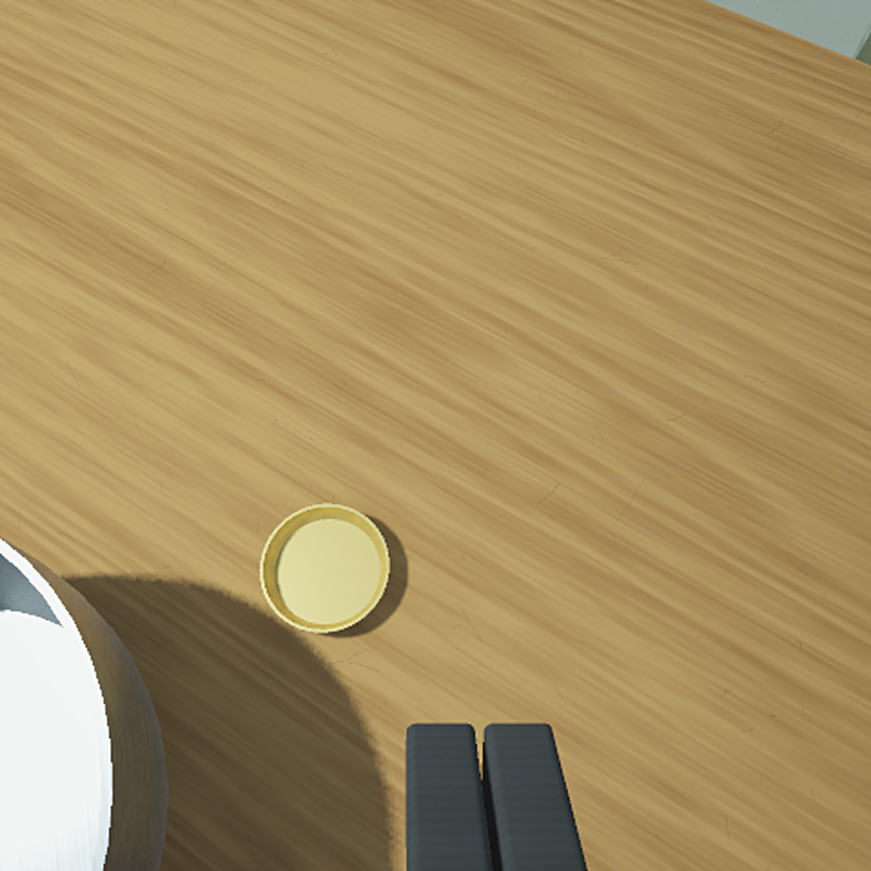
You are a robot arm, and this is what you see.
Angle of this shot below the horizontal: 69 degrees
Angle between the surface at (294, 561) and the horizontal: 0 degrees
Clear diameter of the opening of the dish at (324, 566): 63 millimeters
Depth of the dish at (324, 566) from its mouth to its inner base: 9 millimeters
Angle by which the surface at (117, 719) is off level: 90 degrees
